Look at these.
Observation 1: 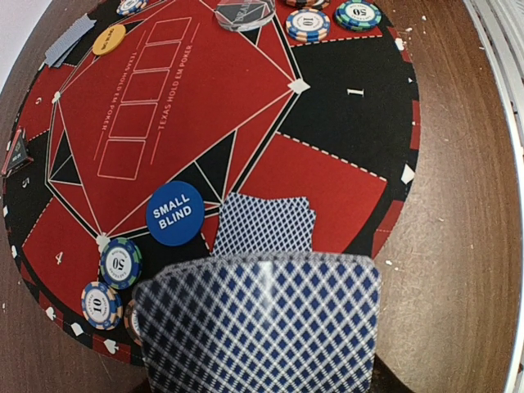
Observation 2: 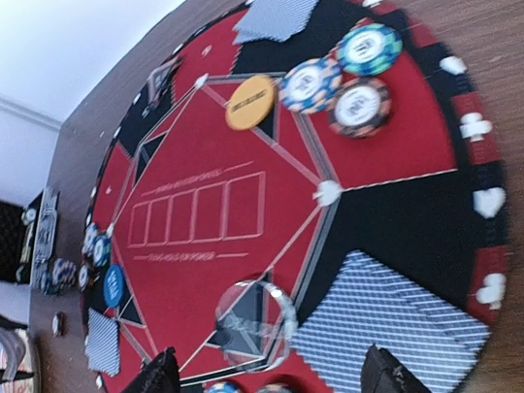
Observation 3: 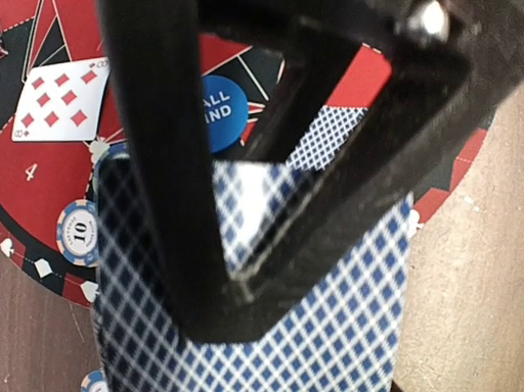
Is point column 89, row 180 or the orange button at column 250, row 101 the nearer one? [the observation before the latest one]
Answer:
The orange button at column 250, row 101 is nearer the lens.
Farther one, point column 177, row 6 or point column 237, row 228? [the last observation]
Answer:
Point column 237, row 228 is the farther one.
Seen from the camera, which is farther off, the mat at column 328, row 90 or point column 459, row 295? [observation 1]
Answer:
That's the mat at column 328, row 90.
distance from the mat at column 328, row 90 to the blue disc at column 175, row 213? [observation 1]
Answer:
Looks like 5.9 inches.
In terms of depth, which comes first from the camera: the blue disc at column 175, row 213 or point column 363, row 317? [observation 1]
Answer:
The closer one is point column 363, row 317.
